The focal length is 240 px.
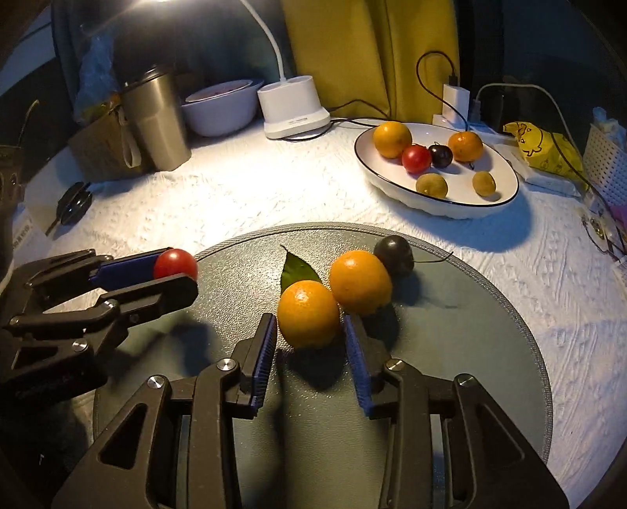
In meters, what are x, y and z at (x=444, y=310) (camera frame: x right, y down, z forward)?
(0.082, 0.033, 0.129)

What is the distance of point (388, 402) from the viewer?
6.5 cm

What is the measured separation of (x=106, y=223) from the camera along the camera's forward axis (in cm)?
24.7

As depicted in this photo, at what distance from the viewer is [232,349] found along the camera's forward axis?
0.131m

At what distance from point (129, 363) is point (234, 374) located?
0.122 m

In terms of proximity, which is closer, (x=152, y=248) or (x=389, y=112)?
(x=152, y=248)

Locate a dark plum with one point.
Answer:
(393, 255)

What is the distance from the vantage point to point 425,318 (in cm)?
12.8

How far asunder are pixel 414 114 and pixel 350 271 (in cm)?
34.7

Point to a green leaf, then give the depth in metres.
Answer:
(296,270), 0.157 metres

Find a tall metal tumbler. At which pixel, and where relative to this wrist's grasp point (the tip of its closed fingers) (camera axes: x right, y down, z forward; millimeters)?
(157, 121), offset (-211, -221, 114)

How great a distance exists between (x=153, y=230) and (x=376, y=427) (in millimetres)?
263

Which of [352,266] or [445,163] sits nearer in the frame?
[352,266]

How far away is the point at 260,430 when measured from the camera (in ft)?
0.324

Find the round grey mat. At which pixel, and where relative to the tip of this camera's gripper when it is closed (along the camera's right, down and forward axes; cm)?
[470,313], offset (9.8, -0.1, -0.5)

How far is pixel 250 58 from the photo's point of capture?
0.294 metres

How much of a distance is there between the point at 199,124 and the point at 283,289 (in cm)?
33.1

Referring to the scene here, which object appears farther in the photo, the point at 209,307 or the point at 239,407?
the point at 209,307

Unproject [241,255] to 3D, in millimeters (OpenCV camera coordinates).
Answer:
(-52, 0, 179)

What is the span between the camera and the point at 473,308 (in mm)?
125

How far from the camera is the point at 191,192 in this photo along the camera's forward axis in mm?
255
